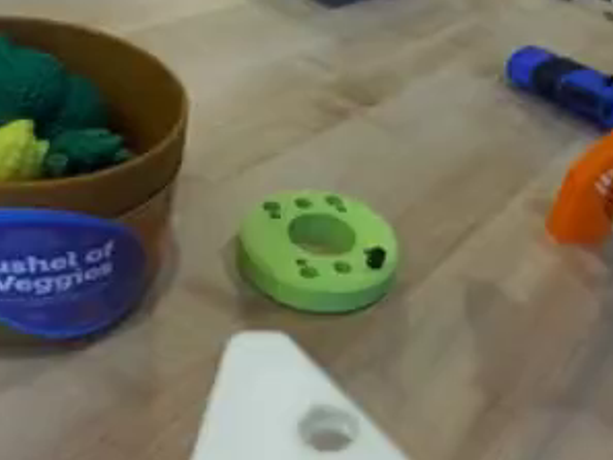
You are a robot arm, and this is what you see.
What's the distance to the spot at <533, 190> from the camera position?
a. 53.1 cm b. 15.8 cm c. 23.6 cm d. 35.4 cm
a.
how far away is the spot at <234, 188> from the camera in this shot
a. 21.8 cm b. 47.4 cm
b.
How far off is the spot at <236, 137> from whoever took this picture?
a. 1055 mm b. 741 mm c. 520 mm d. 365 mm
c.
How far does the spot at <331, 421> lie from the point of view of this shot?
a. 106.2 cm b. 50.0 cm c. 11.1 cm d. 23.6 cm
c.
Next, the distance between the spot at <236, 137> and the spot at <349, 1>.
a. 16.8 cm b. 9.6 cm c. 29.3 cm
c.
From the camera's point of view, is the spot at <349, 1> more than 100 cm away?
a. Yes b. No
b.
